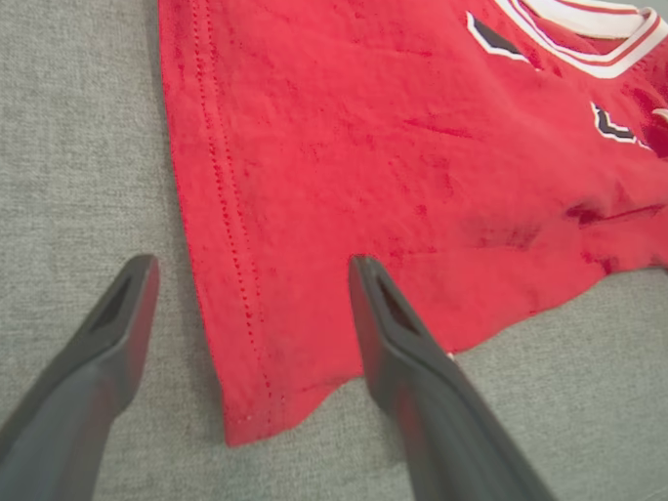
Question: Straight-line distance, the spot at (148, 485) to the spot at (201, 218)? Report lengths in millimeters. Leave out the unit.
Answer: 74

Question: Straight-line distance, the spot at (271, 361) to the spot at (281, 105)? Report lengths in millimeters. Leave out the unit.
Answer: 87

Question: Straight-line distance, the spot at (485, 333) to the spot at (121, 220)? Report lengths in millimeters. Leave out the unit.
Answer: 132

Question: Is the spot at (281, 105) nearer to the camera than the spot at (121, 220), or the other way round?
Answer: spot at (121, 220)

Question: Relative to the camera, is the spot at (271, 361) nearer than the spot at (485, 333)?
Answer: Yep.

